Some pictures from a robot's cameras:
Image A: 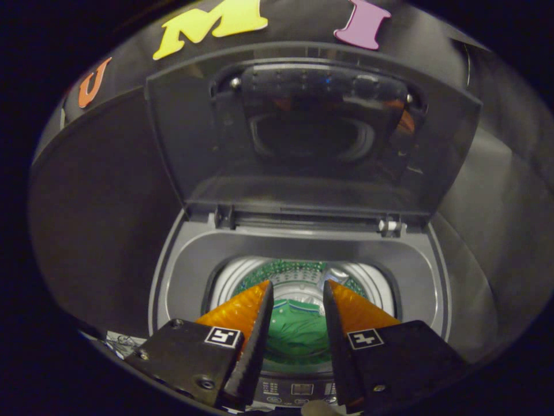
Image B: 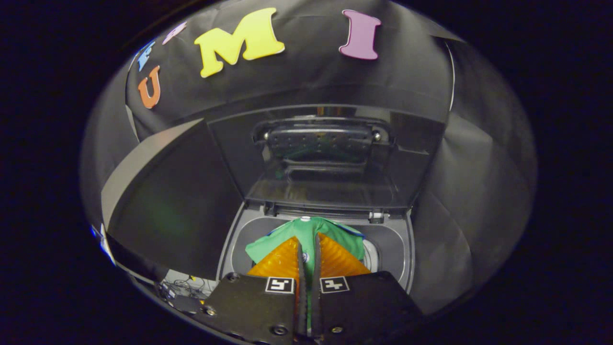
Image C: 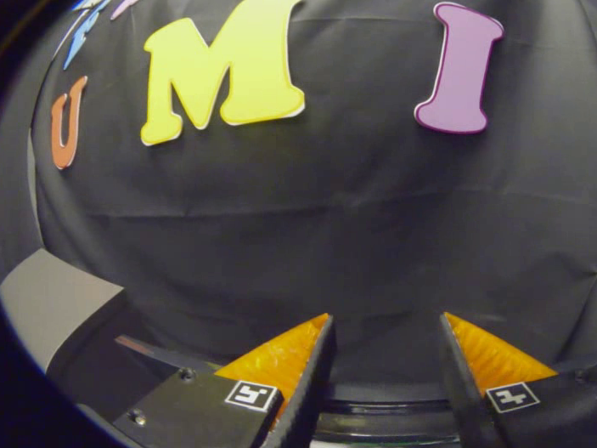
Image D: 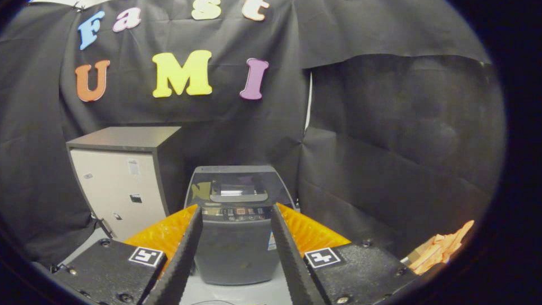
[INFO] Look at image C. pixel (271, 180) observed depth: 0.500 meters
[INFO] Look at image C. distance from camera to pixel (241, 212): 0.542 meters
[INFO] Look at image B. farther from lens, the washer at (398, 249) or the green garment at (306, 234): the washer
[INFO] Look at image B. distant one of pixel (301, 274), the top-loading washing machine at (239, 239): the top-loading washing machine at (239, 239)
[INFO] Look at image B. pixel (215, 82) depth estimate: 0.420 meters
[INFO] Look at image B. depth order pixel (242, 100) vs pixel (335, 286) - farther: pixel (242, 100)
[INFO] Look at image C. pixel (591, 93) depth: 0.208 meters
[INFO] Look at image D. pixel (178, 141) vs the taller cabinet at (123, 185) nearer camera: the taller cabinet at (123, 185)
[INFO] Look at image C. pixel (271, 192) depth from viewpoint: 0.511 meters
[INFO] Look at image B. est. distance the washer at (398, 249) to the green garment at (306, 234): 0.224 meters
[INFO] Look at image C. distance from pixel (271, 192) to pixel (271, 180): 0.026 meters
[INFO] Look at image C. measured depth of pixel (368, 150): 0.446 meters
